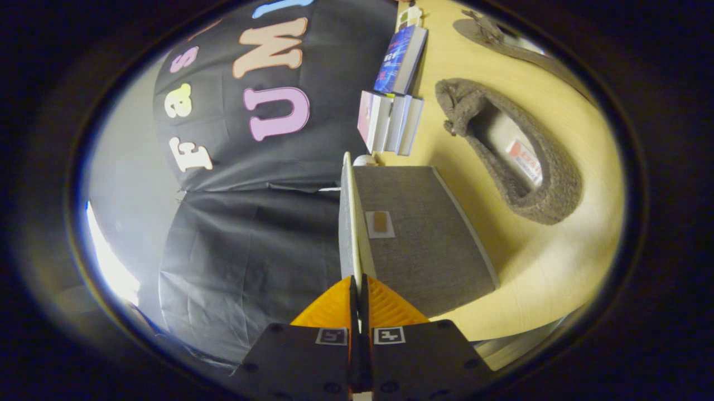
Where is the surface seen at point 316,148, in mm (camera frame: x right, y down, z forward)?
(-244, -362, 913)

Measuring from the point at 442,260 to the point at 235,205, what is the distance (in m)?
1.147

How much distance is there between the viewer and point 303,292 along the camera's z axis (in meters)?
0.658

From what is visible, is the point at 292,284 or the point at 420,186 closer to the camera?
the point at 420,186

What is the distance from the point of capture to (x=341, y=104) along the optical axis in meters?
0.724

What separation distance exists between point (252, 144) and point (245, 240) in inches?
23.23

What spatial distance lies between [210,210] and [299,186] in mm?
647

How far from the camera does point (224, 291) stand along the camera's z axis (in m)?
0.580

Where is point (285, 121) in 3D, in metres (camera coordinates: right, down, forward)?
(-0.378, -0.488, 0.752)

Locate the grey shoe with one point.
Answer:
[513,150]

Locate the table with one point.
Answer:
(558, 262)

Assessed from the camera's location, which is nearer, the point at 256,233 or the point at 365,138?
the point at 365,138

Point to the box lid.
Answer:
[350,217]

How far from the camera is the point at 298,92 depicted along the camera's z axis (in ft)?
2.076

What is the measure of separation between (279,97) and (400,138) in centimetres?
66.3

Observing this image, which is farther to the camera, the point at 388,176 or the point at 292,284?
the point at 292,284

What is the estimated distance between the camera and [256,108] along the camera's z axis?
25.67 inches

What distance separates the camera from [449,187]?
0.291 metres

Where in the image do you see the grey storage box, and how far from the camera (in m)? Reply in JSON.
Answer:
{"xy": [424, 239], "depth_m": 0.204}

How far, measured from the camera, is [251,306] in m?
0.565

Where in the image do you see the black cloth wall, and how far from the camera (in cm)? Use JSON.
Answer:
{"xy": [245, 245], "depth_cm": 77.1}

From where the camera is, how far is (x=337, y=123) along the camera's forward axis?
0.808 m
